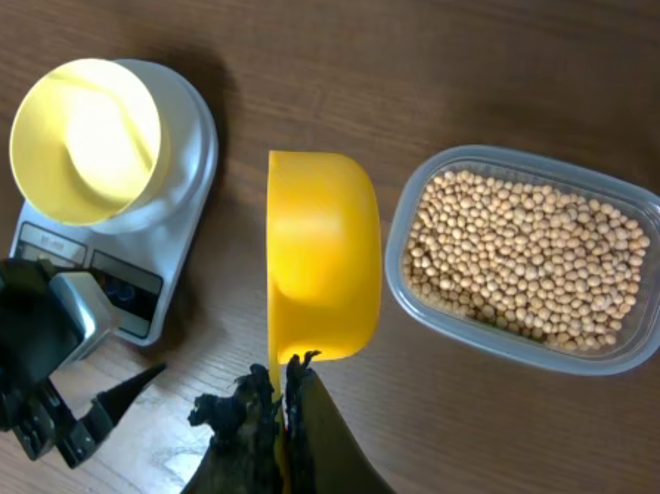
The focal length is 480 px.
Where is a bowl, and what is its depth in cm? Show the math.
Location: (504, 164)
Edge pixels: (506, 357), (565, 162)
Span in pixels = √((565 - 506)² + (357 - 162)²) = 204 px
True span ≈ 12.2 cm
Distance = focal length × true span / span in pixels = 480 × 12.2 / 204 = 28.7 cm
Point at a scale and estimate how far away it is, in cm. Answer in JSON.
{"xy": [133, 247], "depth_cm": 38.9}
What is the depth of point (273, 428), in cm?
7.5
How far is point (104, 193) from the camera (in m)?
0.378
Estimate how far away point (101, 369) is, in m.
0.414
